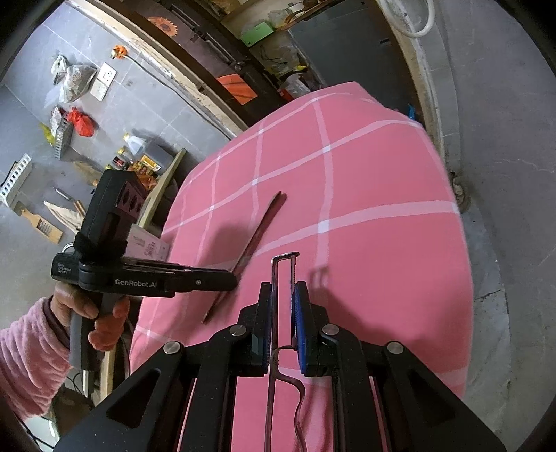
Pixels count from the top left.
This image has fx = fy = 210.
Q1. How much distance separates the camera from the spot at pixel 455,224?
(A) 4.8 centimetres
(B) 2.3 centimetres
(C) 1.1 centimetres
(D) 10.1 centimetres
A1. (D) 10.1 centimetres

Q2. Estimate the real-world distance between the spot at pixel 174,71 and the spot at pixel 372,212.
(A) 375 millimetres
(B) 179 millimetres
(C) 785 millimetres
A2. (C) 785 millimetres

